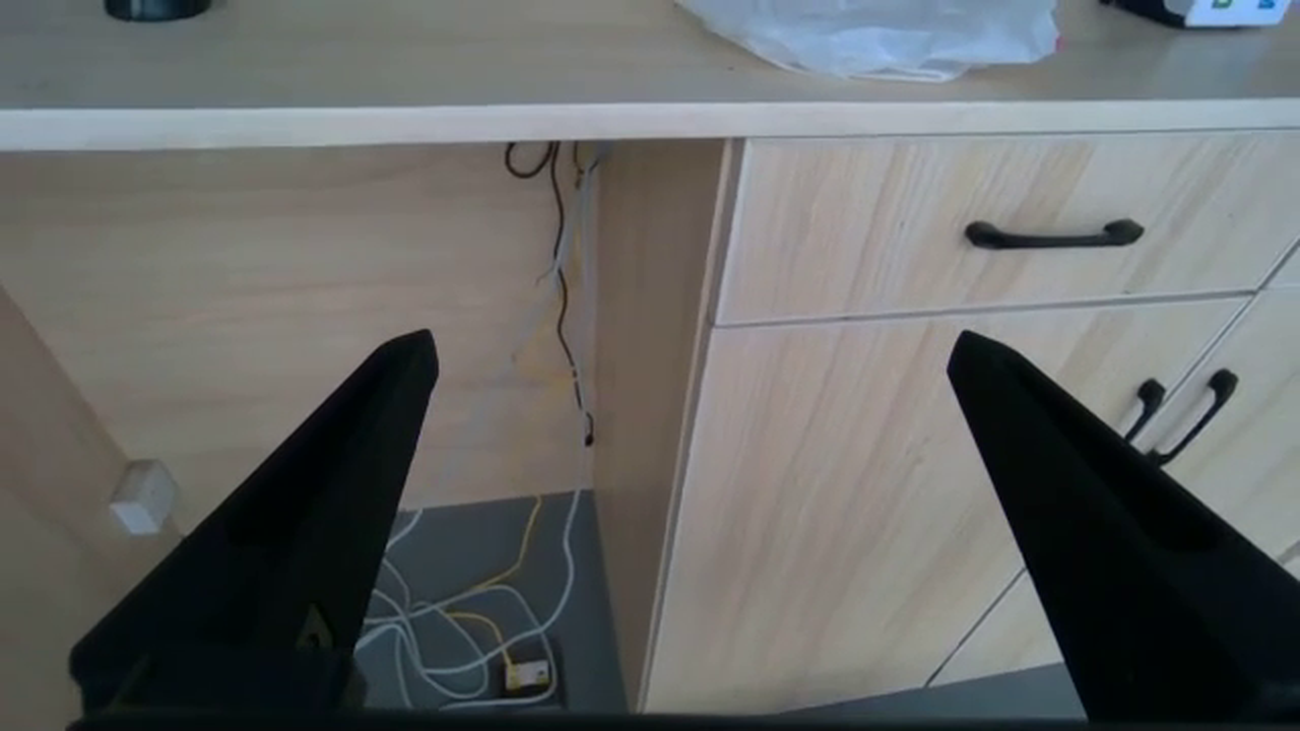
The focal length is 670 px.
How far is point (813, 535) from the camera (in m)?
0.650
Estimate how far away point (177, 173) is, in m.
0.770
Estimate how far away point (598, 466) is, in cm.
112.6
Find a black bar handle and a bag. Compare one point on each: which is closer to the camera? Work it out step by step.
Black bar handle: pixel (1152, 392), depth: about 58.5 cm
Bag: pixel (886, 39), depth: about 36.4 cm
Comparison: 36.4 < 58.5
Closer: bag
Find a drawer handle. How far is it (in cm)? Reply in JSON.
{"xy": [1122, 232], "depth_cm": 44.1}
